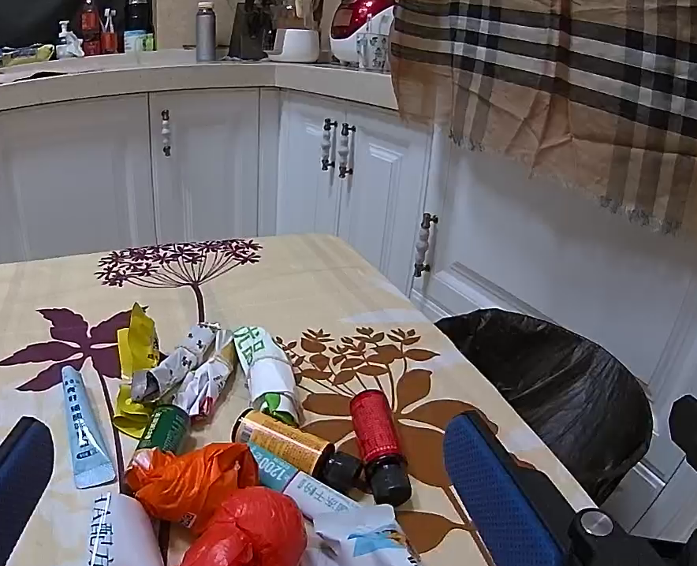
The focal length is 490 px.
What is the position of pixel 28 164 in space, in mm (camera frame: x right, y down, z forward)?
(-727, -285, 918)

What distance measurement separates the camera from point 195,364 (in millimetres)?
301

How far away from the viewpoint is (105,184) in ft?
3.445

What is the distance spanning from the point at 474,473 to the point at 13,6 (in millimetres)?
1790

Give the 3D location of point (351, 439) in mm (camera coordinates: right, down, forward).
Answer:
(4, 91, 272)

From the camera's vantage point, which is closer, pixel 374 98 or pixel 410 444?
pixel 410 444

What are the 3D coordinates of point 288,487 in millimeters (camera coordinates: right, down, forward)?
(-26, 100, 220)

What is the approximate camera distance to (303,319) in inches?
15.14

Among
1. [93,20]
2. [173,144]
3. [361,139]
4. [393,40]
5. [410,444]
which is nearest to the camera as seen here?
[410,444]

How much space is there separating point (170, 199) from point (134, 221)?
0.361ft

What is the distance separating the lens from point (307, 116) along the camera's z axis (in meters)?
1.119

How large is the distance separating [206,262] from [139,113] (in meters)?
0.774

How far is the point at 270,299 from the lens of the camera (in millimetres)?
408

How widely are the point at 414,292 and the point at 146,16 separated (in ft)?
4.377

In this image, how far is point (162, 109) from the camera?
3.456 ft

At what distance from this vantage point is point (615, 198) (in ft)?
1.611

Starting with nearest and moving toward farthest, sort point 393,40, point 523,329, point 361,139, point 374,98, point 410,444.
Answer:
point 410,444
point 523,329
point 393,40
point 374,98
point 361,139

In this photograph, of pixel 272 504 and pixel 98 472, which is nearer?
pixel 272 504

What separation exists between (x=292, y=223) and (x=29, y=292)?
0.944 metres

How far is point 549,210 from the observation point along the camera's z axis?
2.068ft

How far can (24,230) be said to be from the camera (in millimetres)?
971

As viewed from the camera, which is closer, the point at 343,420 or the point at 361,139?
the point at 343,420

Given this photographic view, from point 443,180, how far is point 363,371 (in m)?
0.541
